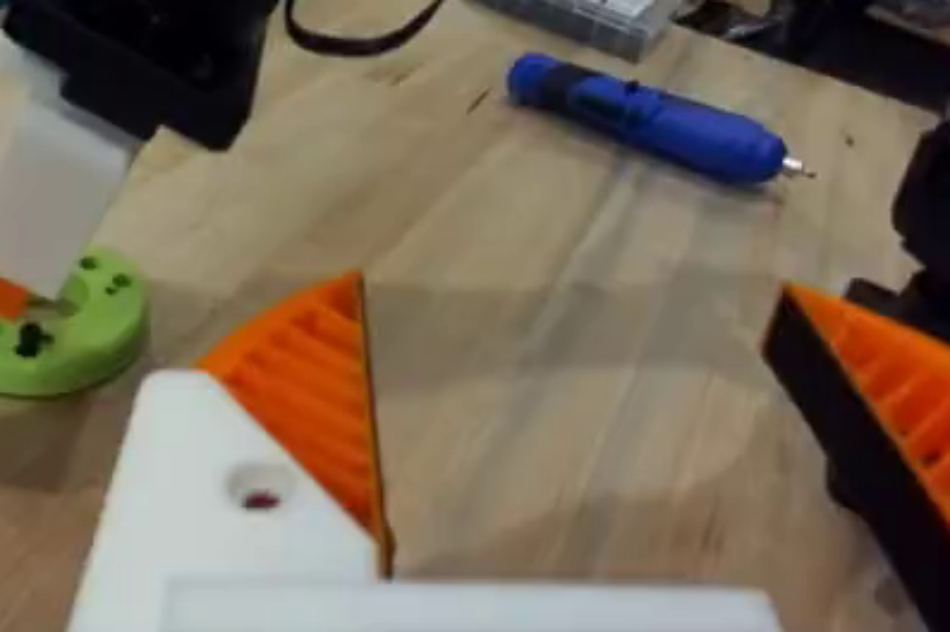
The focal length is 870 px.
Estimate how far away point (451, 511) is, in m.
0.353
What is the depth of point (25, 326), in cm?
35.1
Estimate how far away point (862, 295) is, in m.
0.505
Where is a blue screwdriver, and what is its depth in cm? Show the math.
Position in the image: (697, 135)
Endpoints: (508, 74), (813, 175)
Span in pixels = √((813 - 508)² + (175 - 74)²) = 321 px
Real span ≈ 23.8 cm
Depth = focal length × real span / span in pixels = 870 × 23.8 / 321 = 64.5 cm
